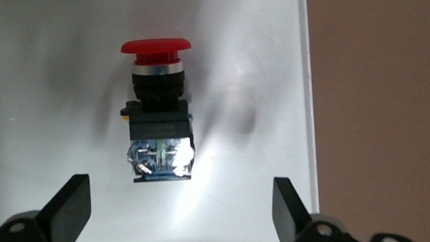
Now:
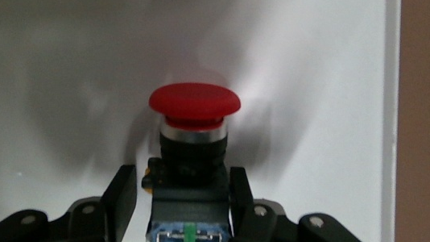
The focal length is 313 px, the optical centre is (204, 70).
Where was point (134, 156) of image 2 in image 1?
[113, 98]
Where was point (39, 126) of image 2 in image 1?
[36, 78]
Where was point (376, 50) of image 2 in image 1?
[292, 5]
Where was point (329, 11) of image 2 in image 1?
out of view
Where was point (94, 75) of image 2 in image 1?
[78, 35]
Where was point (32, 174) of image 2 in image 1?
[32, 118]
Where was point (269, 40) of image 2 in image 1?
[211, 2]
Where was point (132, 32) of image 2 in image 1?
[106, 0]
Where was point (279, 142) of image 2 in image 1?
[225, 80]
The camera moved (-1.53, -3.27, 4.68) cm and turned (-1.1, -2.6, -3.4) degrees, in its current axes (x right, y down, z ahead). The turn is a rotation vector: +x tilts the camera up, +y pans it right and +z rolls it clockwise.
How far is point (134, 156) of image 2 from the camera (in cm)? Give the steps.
In image 1: (113, 98)
Lens distortion: small
Without the rotation = (113, 98) rotated by (1.1, 2.6, 3.4) degrees = (127, 87)
Disparity in y = 87 − 156 = -69 px
Pixels from centre = 87 − 70 = 17 px
Depth = (focal length × move down − pixels from centre × move ahead) / disparity = (313 × (-3.27) − 17 × 4.68) / (-69) = (-1023.51 − 79.56) / (-69) = -1103.07 / (-69) = 16.0 cm
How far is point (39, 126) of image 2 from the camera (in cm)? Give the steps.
In image 1: (36, 78)
Lens distortion: small
Without the rotation = (36, 78) rotated by (1.1, 2.6, 3.4) degrees = (54, 63)
Disparity in y = 63 − 126 = -63 px
Pixels from centre = 63 − 70 = -7 px
Depth = (focal length × move down − pixels from centre × move ahead) / disparity = (313 × (-3.27) − (-7) × 4.68) / (-63) = (-1023.51 − (-32.76)) / (-63) = -990.75 / (-63) = 15.7 cm
